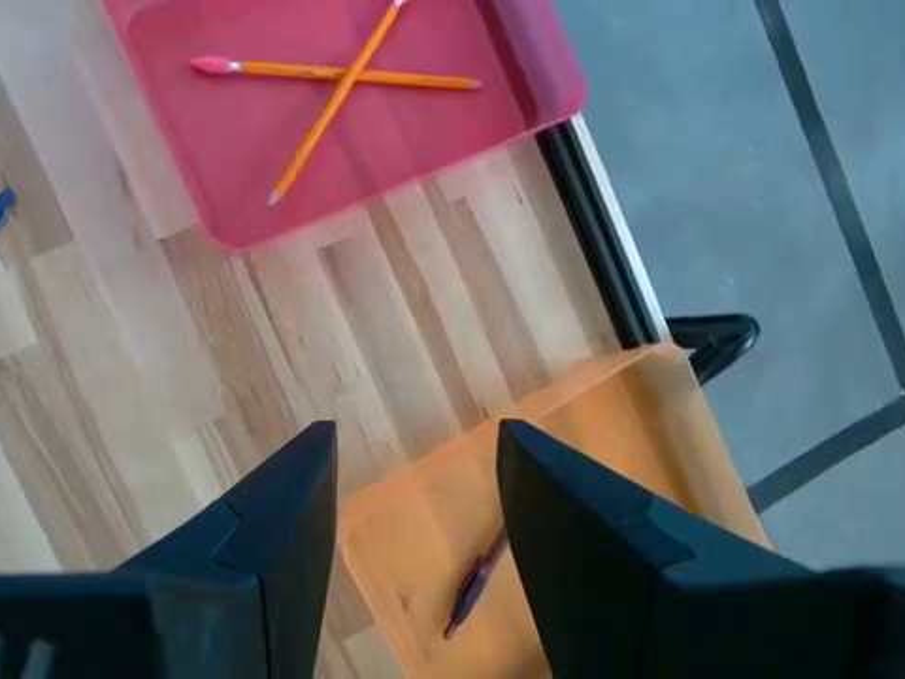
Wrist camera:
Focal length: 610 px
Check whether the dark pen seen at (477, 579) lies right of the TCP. yes
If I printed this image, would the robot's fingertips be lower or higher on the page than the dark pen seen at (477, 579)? higher
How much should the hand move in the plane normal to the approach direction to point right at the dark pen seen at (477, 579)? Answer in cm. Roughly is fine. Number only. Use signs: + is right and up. 6, -25
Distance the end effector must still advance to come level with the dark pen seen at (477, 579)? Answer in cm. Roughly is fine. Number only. 24
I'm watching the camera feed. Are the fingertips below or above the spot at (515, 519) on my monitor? above
